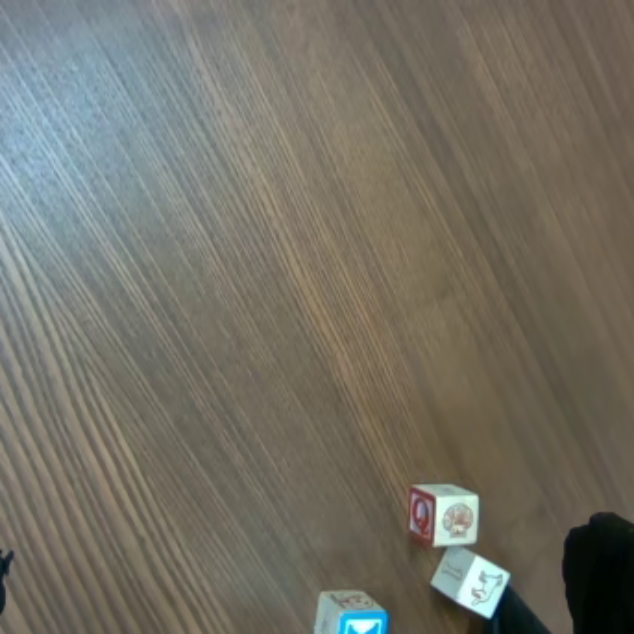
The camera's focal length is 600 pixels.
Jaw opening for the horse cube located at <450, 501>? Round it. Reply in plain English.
It measures about 0.04 metres.
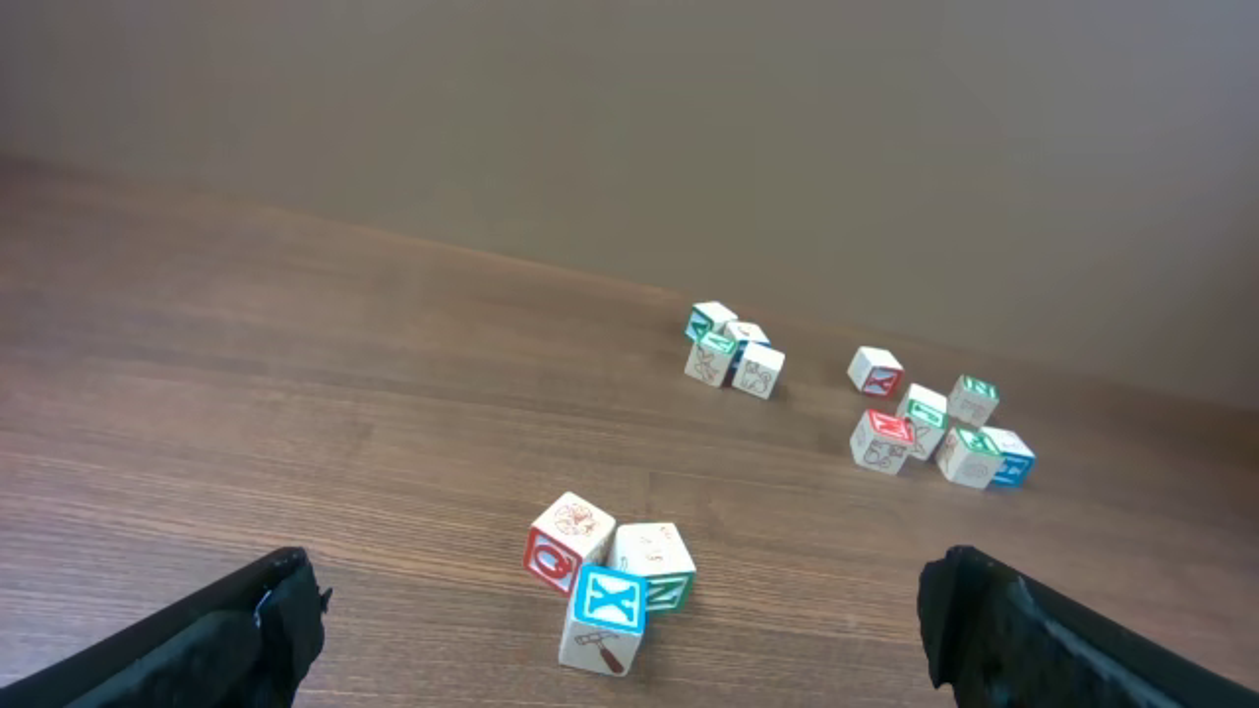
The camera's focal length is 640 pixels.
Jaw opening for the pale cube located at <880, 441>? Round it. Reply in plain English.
It measures about 0.04 metres.
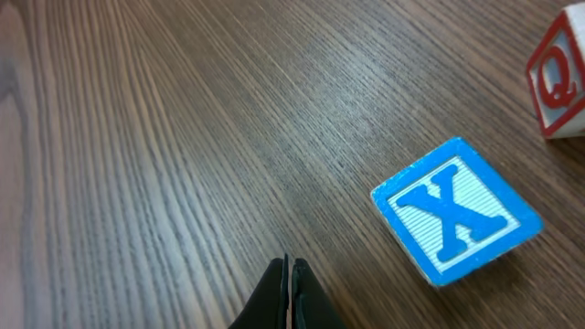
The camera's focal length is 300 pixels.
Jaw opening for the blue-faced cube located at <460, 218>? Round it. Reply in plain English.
It measures about 0.03 metres.
